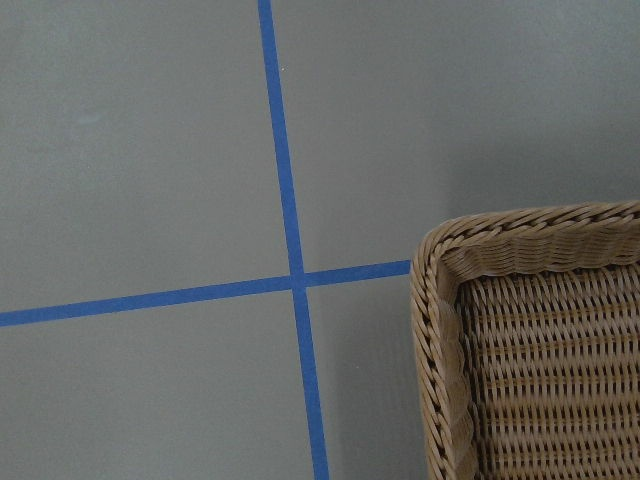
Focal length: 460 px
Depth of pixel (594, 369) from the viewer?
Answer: 30.6 centimeters
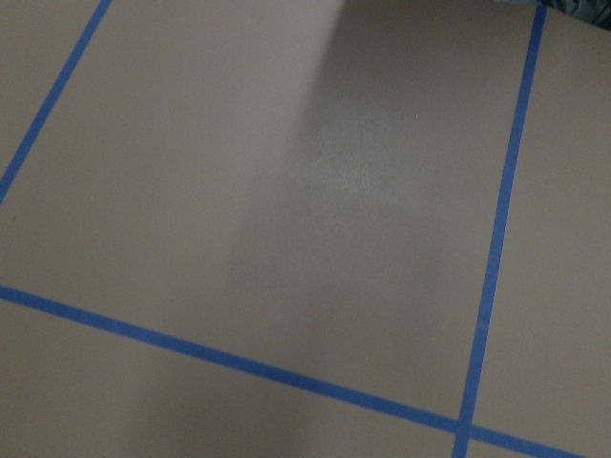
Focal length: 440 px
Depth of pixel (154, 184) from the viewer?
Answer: 36.1 centimeters
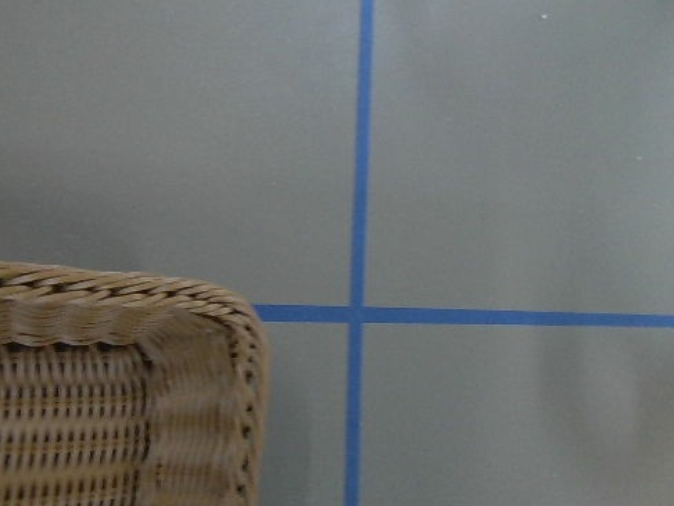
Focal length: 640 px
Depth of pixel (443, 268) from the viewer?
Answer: 47.7 centimeters
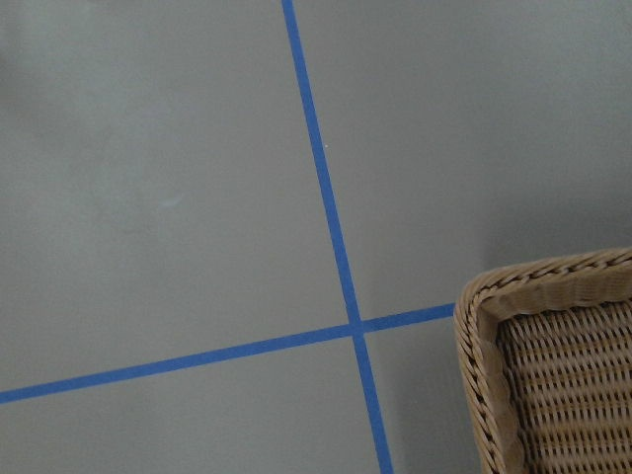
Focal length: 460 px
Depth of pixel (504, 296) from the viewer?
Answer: 32.1 centimeters
